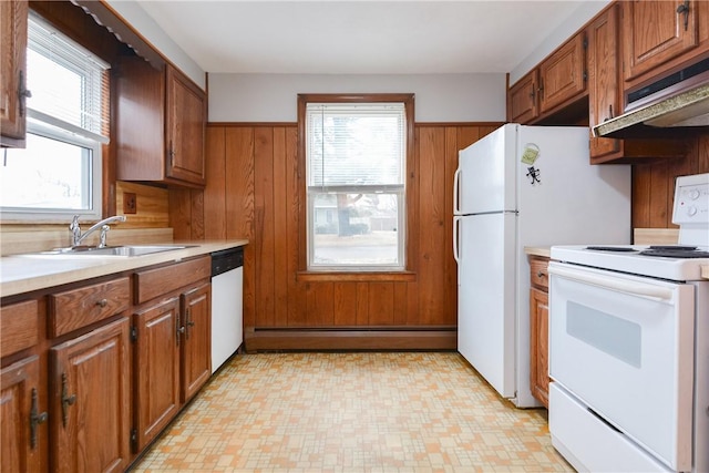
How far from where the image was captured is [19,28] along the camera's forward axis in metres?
1.39

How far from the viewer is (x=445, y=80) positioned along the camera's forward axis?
3.26 meters

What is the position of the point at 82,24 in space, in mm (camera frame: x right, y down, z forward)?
(-1476, -1149, 2146)

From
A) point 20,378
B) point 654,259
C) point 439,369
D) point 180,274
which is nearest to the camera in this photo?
point 20,378

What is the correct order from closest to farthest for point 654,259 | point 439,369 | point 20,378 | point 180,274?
point 20,378, point 654,259, point 180,274, point 439,369

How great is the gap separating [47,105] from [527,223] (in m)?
2.56

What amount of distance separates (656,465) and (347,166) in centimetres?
263

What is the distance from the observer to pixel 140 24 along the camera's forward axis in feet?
7.28

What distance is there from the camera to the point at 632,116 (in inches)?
62.6

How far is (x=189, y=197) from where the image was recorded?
3262 millimetres

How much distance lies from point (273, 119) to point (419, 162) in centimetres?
126

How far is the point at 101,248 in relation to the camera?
80.4 inches

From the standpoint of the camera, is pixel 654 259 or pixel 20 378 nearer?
pixel 20 378

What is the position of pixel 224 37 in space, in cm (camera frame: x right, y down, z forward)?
(-86, -131, 261)

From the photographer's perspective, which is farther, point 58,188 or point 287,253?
point 287,253

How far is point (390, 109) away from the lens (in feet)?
10.8

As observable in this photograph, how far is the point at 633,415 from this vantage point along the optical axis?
1.30m

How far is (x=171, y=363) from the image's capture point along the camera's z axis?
1.94m

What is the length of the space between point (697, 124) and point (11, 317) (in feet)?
8.40

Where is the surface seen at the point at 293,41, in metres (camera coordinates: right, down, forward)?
(-0.41, -1.31, 2.66)

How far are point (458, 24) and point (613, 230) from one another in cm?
153

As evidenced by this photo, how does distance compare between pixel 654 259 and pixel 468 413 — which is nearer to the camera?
pixel 654 259

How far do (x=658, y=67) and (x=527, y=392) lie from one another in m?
1.72
